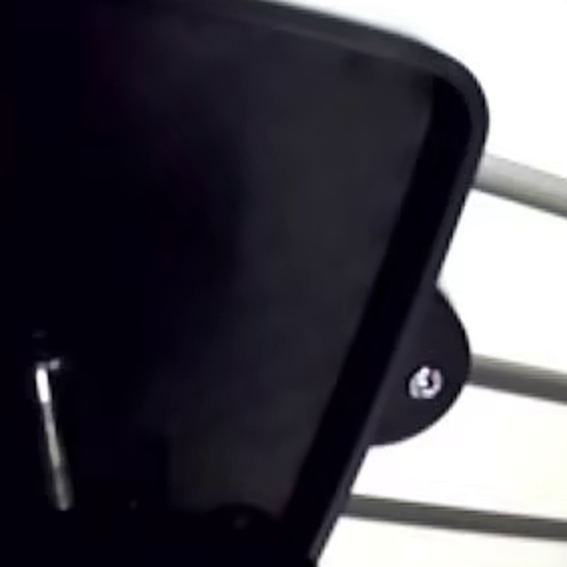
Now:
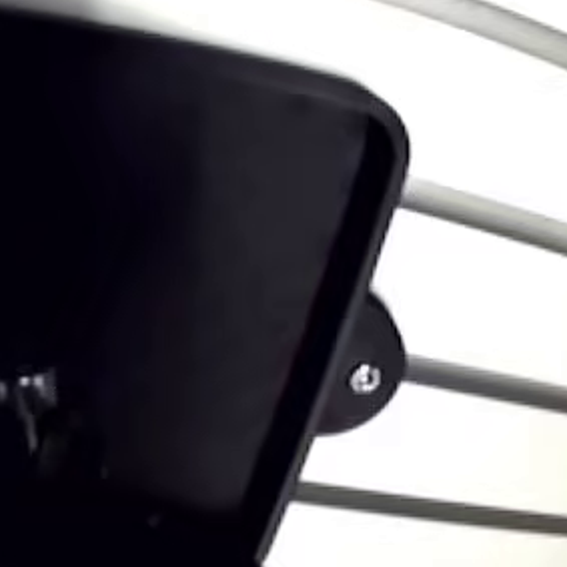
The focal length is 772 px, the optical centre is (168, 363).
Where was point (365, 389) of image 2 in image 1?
[425, 394]
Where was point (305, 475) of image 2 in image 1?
[357, 488]
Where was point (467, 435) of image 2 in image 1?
[530, 442]
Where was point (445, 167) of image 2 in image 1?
[519, 141]
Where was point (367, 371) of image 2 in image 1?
[427, 374]
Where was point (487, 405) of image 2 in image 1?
[553, 409]
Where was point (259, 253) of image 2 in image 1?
[309, 238]
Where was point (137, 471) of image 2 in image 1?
[164, 486]
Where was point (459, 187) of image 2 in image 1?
[534, 164]
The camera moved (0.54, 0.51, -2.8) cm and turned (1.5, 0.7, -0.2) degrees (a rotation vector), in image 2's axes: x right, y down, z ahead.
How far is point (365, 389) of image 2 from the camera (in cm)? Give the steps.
Same point in image 1: (425, 394)
Lens distortion: too large to triangulate
Depth ≈ 20.7 cm
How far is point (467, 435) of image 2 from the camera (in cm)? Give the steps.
Same point in image 1: (530, 442)
Lens distortion: too large to triangulate
Depth ≈ 22.8 cm
